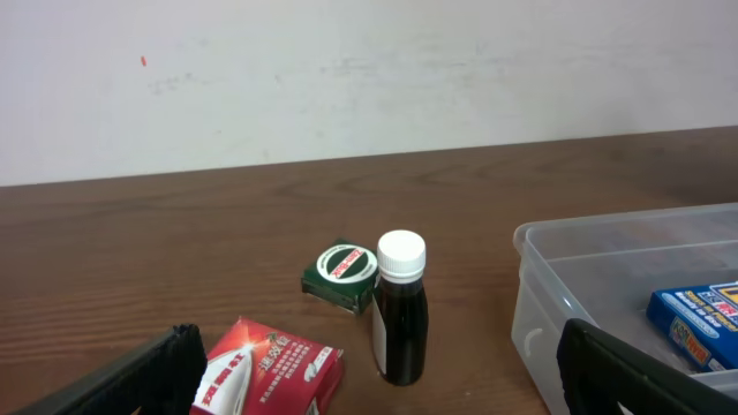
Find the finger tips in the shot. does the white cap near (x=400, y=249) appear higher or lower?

Higher.

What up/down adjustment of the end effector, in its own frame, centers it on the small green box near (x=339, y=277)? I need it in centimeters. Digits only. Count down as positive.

13.0

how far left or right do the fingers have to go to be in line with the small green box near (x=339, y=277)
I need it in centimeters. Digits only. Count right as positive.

-2.9

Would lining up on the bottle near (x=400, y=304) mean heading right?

Yep.

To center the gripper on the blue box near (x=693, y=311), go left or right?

right

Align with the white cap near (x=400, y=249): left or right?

right

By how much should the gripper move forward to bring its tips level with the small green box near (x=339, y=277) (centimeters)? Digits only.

20.3

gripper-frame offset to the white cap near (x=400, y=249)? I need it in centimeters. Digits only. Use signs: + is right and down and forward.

1.8, 4.9, 12.1

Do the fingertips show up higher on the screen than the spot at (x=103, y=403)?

Yep.

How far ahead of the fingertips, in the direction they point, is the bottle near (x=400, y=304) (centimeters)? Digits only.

11.4

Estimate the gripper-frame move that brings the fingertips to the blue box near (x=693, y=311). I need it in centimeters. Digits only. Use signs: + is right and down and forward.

23.5, 11.5, 14.0

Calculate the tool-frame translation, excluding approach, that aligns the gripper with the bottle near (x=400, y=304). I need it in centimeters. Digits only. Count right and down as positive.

1.9, 8.6

